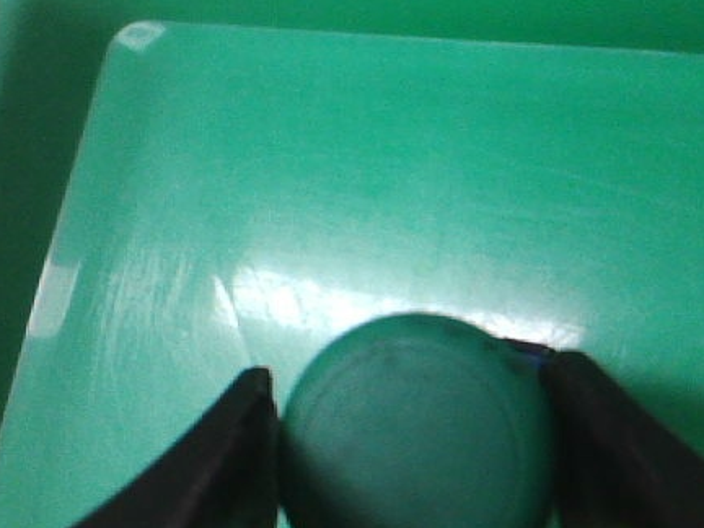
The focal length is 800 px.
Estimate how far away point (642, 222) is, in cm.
17.7
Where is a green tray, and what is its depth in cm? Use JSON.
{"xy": [688, 196], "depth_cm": 17.6}
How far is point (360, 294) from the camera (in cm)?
19.0
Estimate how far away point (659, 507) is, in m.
0.08
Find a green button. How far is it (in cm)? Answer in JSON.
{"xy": [416, 458], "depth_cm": 9.7}
